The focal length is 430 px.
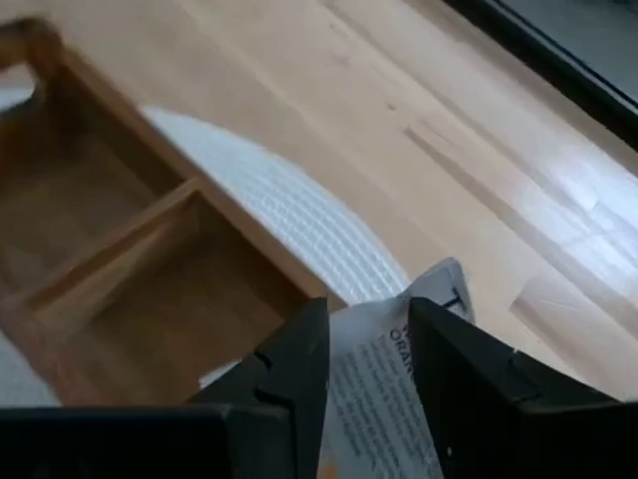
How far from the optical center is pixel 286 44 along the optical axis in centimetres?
28.0

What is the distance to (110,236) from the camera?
0.14 m

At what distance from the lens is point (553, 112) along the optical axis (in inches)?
11.88

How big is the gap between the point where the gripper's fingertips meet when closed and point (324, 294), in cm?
4.2

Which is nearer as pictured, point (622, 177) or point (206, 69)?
point (206, 69)

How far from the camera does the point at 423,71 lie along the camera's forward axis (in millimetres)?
296

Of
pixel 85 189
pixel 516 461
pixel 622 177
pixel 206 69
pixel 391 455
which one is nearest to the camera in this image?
pixel 516 461

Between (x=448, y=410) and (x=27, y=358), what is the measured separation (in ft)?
0.37

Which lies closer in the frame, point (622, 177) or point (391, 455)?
point (391, 455)

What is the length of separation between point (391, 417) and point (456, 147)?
0.20 m

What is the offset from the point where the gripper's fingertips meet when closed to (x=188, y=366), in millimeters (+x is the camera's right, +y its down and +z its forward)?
(-65, 30, 58)

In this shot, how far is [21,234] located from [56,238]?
0.01m

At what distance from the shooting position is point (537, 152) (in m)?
0.28

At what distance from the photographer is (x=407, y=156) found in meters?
0.25

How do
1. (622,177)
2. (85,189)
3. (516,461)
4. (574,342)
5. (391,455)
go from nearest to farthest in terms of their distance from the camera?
1. (516,461)
2. (391,455)
3. (85,189)
4. (574,342)
5. (622,177)

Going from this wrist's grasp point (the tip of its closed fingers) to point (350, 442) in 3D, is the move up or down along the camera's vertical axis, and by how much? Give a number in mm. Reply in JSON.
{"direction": "down", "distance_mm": 31}

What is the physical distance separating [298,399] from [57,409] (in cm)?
3.3

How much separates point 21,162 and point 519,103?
29.6 centimetres

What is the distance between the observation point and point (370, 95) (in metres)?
0.27

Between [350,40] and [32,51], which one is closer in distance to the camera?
[32,51]

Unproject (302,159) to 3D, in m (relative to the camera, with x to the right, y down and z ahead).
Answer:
(-0.009, -0.044, 0.237)

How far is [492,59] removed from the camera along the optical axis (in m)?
0.32

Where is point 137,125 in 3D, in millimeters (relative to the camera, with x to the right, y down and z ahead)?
(-68, -43, 164)

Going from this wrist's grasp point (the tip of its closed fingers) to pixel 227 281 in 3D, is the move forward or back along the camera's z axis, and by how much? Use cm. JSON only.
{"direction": "forward", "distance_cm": 7.6}

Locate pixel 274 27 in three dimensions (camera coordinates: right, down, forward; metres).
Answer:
(-0.029, -0.140, 0.286)

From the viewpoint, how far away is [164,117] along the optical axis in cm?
23.0
